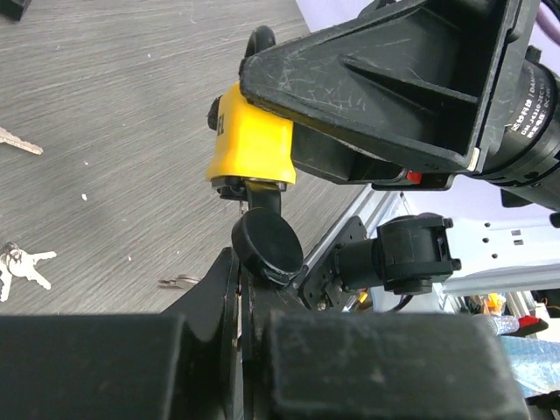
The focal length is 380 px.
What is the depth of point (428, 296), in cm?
70.9
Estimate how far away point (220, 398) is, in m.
0.062
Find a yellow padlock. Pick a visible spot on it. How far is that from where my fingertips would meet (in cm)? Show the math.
Where the fingertips would meet: pixel (236, 257), depth ≈ 14.9 cm
Yellow padlock: pixel (254, 133), depth ≈ 12.5 cm
Forward = object depth − fingertip depth = 12.5 − 14.9 = -2.4 cm
Right of the fingertips ≈ 0.6 cm
Down from the fingertips ≈ -4.4 cm
Total distance = √(forward² + right² + down²) = √((-2.4)² + 0.6² + (-4.4)²) = 5.0 cm
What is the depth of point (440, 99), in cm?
12.9
